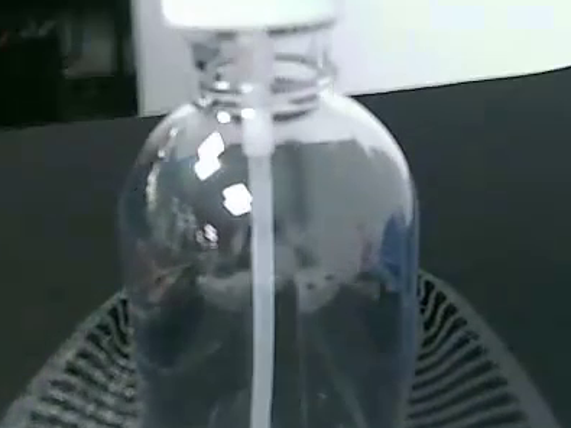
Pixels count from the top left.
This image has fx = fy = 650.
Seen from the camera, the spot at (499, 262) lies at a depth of 27 centimetres.
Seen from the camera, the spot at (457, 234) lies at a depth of 28 centimetres.
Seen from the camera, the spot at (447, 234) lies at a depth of 28 centimetres.
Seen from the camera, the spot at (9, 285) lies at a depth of 24 centimetres.
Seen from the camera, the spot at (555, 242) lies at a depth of 28 centimetres.
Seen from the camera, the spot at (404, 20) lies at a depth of 84 centimetres.
